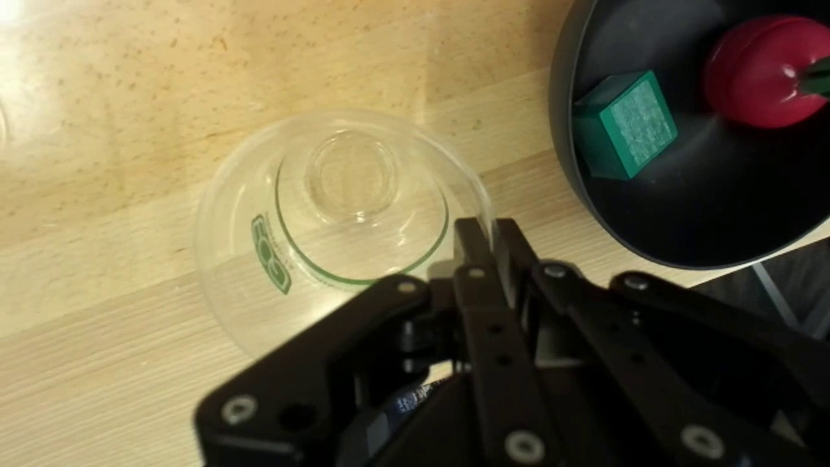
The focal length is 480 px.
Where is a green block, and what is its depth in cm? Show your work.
Location: (624, 122)
Opposite edges: (603, 81), (640, 169)
Size in the image = √((640 - 603)² + (169 - 81)²) = 95 px
Physical size ≈ 4.9 cm
Depth = focal length · physical size / size in the image = 480 · 4.9 / 95 = 24.8 cm
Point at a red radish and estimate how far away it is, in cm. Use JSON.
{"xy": [768, 65], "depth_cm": 22.1}
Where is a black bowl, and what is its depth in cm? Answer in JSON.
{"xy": [727, 198], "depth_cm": 26.5}
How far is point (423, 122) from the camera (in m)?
0.25
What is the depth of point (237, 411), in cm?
8.1
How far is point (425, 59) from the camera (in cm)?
23.7
